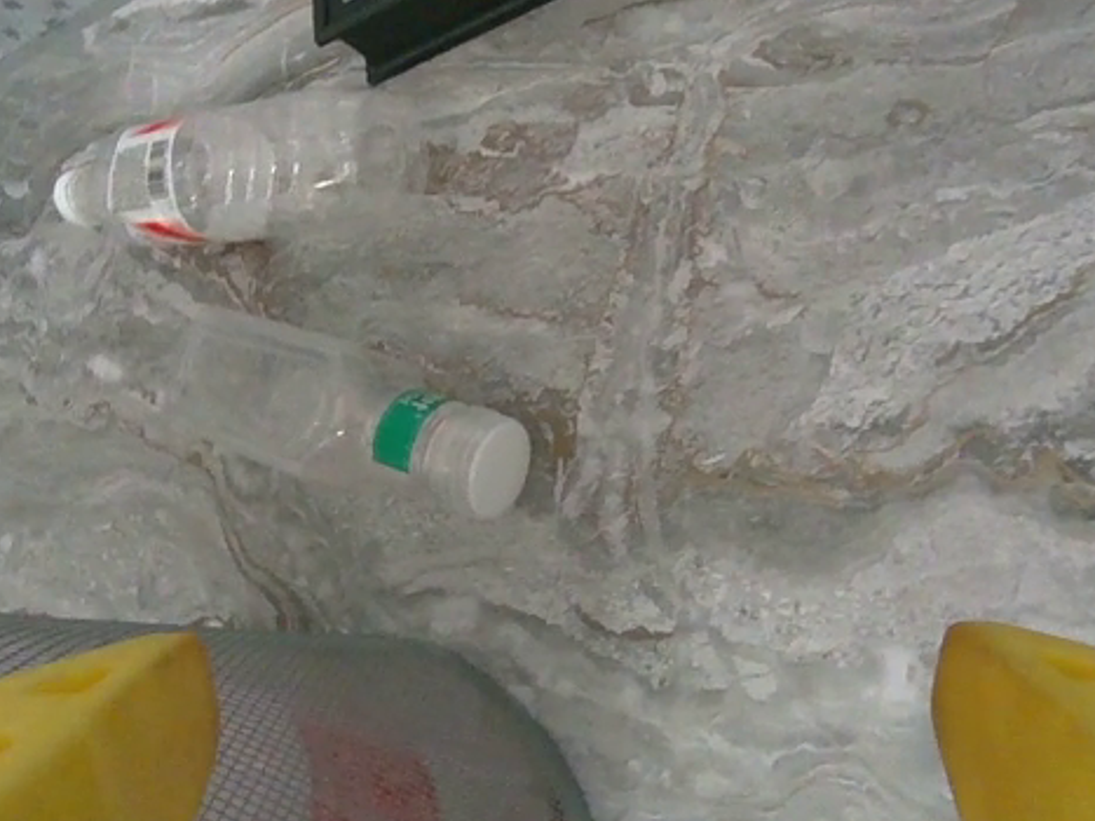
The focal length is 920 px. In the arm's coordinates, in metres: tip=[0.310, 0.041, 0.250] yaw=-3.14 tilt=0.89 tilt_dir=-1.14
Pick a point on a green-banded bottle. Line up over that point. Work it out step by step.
Green-banded bottle: at (338, 421)
Spot straight below the gripper: (917, 655)
Error right in the picture ≈ -0.198 m
Error up in the picture ≈ 0.091 m
Picture right, in the arm's axes = (cos(yaw), sin(yaw)) = (cos(-3.14), sin(-3.14)) = (-1.000, -0.002)
Picture up, in the arm's axes = (-sin(yaw), cos(yaw)) = (0.002, -1.000)
Move = error right × picture right + error up × picture up = -0.198 × (-1.000, -0.002) + 0.091 × (0.002, -1.000) = (0.198, -0.091) m
Target = tip + move = (0.310, 0.041) + (0.198, -0.091) = (0.508, -0.050) m
Distance to move = √(0.198² + (-0.091)²) = 0.218 m
Lined up before moving (within 0.02 m)? 0.218 ≥ 0.02, so no
